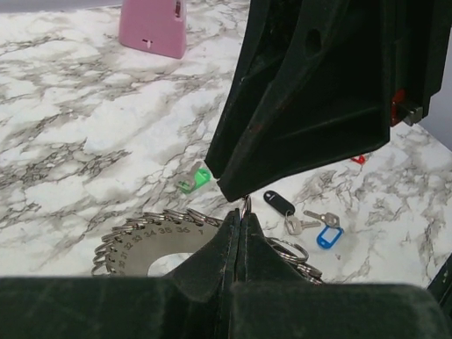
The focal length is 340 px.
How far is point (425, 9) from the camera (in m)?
0.112
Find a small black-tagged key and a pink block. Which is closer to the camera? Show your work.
Small black-tagged key: pixel (282, 205), depth ≈ 46.3 cm
Pink block: pixel (153, 11), depth ≈ 53.9 cm
Depths: 46.3 < 53.9
Answer: small black-tagged key
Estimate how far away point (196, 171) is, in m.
0.458
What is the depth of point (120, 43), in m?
0.574
